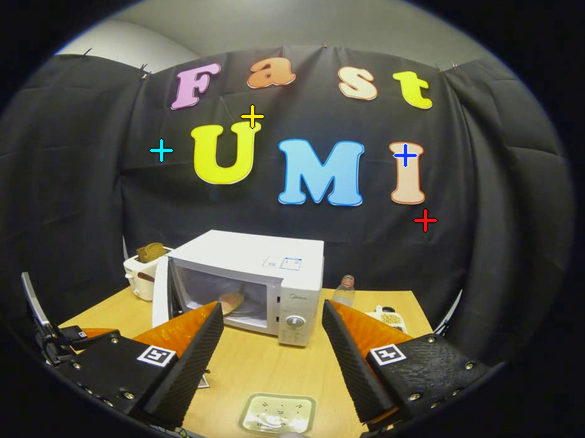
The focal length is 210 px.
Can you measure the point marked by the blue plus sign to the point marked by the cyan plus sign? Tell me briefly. I get 116.8 cm.
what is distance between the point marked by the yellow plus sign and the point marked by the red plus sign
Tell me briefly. Straight line: 92.6 cm.
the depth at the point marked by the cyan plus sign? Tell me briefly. Depth: 83.1 cm.
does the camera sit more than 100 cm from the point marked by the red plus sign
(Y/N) N
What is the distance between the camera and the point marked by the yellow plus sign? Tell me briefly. About 78.2 cm.
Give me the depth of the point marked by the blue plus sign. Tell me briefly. It's roughly 74.7 cm from the lens.
